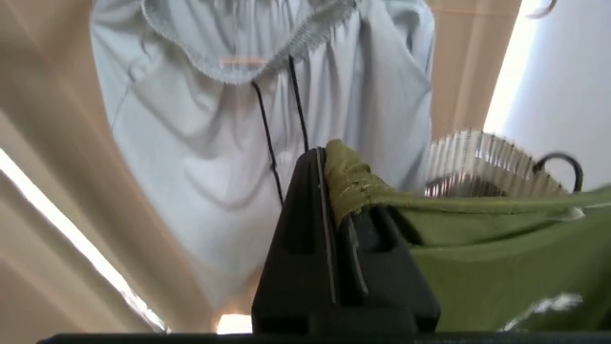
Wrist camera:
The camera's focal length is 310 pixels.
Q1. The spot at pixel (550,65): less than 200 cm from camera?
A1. Yes.

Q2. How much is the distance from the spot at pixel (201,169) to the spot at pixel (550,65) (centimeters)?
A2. Approx. 111.8 cm.

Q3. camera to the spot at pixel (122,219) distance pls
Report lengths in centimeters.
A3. Approx. 55.2 cm.

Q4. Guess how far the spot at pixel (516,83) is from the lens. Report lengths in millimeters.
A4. Approx. 1052 mm.

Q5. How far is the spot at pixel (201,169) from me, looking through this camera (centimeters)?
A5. Approx. 50.3 cm.

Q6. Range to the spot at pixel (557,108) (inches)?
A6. Approx. 41.9 in.

